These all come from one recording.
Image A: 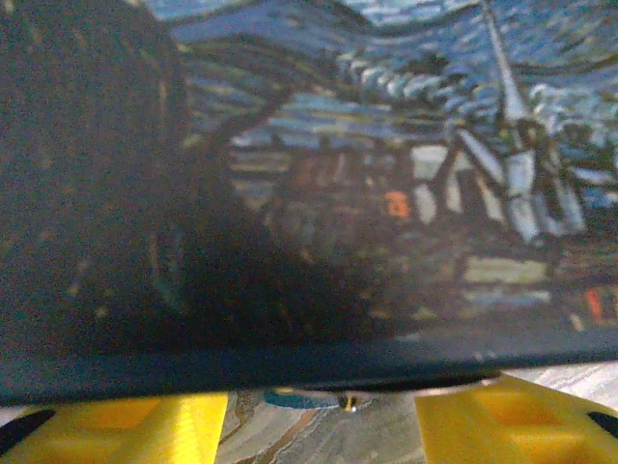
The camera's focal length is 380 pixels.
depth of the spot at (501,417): 0.070 metres
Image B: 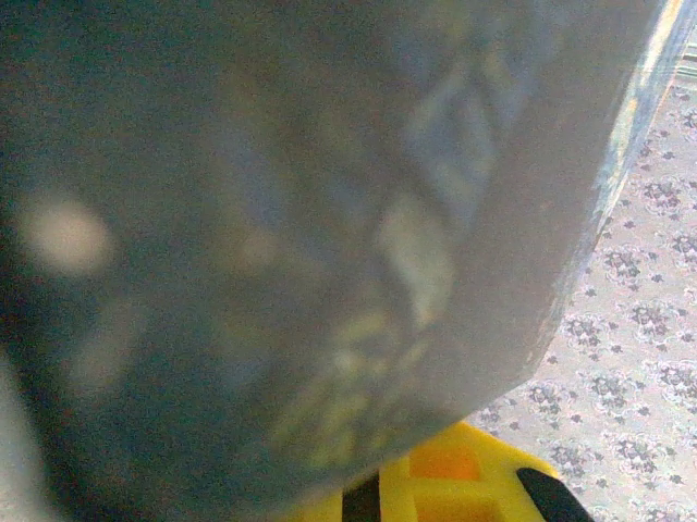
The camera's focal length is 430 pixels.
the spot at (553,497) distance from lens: 0.054 metres
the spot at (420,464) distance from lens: 0.068 metres
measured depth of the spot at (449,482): 0.059 metres
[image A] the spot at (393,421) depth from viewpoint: 0.099 metres
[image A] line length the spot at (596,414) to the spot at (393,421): 0.050 metres
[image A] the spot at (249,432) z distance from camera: 0.093 metres
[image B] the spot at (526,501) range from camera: 0.054 metres
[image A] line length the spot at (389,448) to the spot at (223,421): 0.043 metres
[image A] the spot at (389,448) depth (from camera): 0.097 metres
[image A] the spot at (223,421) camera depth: 0.092 metres
